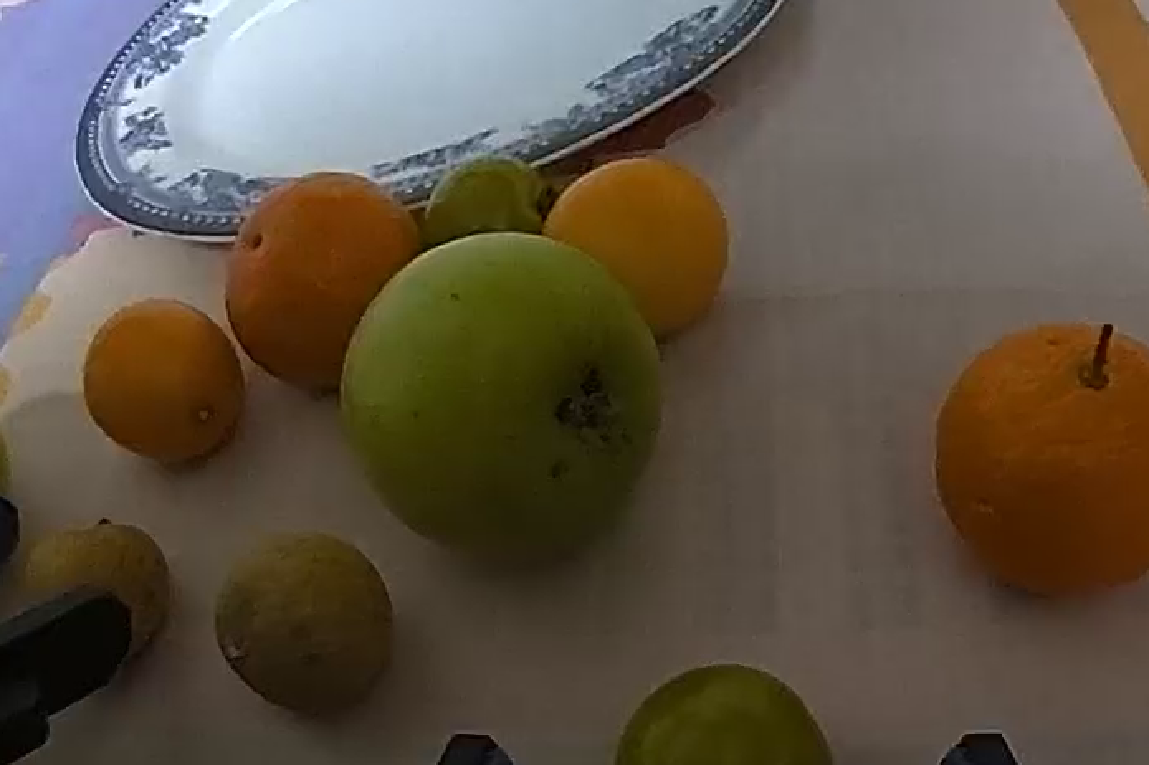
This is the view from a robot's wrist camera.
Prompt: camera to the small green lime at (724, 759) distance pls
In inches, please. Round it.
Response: Its depth is about 5 in.

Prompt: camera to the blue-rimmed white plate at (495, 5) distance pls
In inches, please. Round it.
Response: Its depth is about 11 in.

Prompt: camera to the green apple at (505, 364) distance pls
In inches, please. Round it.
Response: Its depth is about 5 in.

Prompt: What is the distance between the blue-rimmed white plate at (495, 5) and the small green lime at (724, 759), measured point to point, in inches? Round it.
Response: That's roughly 9 in.

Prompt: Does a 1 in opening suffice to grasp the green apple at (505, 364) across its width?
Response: nope

